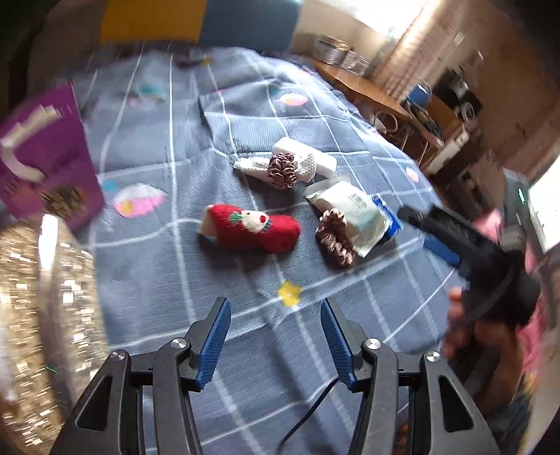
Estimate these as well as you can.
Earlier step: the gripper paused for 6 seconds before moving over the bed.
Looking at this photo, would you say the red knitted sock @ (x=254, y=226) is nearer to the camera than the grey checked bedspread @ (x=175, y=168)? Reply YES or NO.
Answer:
YES
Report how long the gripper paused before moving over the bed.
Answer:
The gripper paused for 6 seconds.
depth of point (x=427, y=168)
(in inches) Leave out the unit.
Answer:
64.8
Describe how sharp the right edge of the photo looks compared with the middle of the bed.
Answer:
The right edge looks blurry, while the middle of the bed is noticeably sharper.
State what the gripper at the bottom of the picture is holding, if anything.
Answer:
The gripper's two fingers are open and it isn't holding anything.
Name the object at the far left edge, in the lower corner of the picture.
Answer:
It is a shiny gold item that appears to be covered in sequins.
